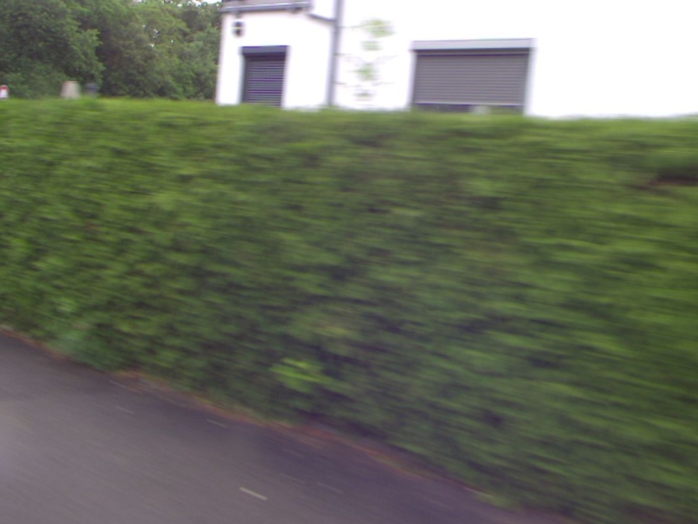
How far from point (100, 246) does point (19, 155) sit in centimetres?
127

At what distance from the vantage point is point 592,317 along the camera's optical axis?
3107 millimetres

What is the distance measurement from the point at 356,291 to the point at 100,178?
88.9 inches

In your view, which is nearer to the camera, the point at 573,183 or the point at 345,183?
the point at 573,183

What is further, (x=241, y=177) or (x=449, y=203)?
(x=241, y=177)

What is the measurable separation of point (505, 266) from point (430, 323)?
494mm

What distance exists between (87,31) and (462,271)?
1744 inches

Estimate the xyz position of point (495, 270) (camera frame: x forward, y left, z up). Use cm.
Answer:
(336, -73, -4)

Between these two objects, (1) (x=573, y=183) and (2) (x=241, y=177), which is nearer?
(1) (x=573, y=183)

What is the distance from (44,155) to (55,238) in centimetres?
62

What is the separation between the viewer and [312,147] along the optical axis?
155 inches

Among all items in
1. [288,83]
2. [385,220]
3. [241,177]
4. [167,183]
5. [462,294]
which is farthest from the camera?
[288,83]

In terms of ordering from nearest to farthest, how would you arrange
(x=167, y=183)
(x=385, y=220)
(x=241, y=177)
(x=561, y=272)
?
1. (x=561, y=272)
2. (x=385, y=220)
3. (x=241, y=177)
4. (x=167, y=183)

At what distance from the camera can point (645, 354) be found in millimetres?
2958

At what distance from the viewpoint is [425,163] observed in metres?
3.58

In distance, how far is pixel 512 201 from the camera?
131 inches

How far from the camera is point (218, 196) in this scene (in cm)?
430

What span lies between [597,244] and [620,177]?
1.06 ft

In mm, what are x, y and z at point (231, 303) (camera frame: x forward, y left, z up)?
(4361, 747, -252)

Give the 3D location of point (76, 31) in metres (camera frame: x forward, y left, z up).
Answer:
(35.25, 14.20, 11.64)

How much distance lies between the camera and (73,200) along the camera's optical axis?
5.12 metres

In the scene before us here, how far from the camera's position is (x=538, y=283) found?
322 centimetres

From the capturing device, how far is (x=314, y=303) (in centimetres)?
401
